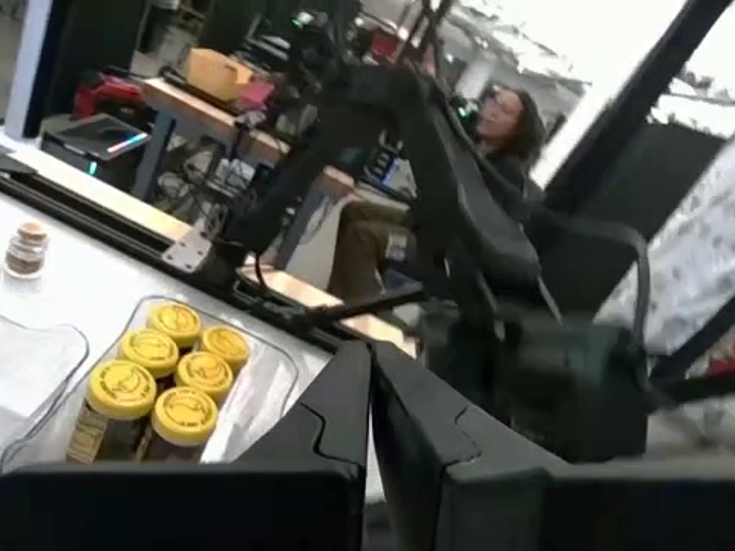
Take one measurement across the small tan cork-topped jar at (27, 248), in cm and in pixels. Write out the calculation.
True size ≈ 6.8 cm
Edges: (20, 277), (34, 222)
Size in pixels = sqrt((34 - 20)^2 + (277 - 222)^2) = 57 px
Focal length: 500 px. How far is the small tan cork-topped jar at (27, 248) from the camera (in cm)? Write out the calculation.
Distance = focal length * true size / size in pixels = 500 * 6.8 / 57 = 59.6 cm
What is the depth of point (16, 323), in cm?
52.5
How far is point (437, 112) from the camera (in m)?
0.409
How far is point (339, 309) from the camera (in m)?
0.739
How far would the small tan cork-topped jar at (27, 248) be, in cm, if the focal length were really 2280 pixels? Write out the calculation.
Distance = focal length * true size / size in pixels = 2280 * 6.8 / 57 = 272.0 cm
